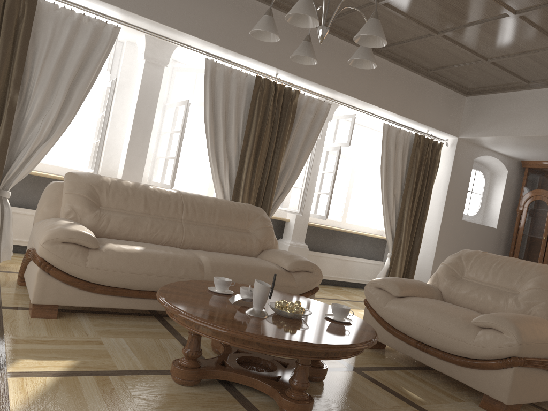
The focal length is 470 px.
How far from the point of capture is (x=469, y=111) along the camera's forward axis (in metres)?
6.24

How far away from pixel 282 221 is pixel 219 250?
225 cm

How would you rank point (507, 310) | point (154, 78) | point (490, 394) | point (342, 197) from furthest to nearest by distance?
1. point (342, 197)
2. point (154, 78)
3. point (507, 310)
4. point (490, 394)

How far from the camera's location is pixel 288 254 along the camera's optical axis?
392 cm

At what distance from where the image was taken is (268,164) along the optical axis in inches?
196

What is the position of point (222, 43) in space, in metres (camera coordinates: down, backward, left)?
(-1.53, -4.48, 0.49)

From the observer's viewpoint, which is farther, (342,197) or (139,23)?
(342,197)

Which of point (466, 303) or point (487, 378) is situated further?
point (466, 303)

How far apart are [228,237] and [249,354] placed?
4.69 ft

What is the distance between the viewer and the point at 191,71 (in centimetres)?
516

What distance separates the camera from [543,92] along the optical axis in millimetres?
5423

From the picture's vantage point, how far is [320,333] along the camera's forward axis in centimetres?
218

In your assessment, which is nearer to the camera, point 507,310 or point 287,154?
point 507,310

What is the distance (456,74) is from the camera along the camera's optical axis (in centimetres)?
569

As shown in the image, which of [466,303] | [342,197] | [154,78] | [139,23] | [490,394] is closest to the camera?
[490,394]

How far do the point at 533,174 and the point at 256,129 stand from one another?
444cm

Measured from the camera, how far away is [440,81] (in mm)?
5951

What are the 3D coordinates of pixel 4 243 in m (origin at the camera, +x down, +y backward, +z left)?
(0.31, -3.88, 2.20)

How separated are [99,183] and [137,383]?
1814mm

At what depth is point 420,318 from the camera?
3225mm

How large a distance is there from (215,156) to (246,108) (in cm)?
59

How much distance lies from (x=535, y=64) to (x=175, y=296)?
14.9ft

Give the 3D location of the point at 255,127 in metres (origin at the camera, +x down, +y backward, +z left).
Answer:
(-0.79, -4.82, 0.19)
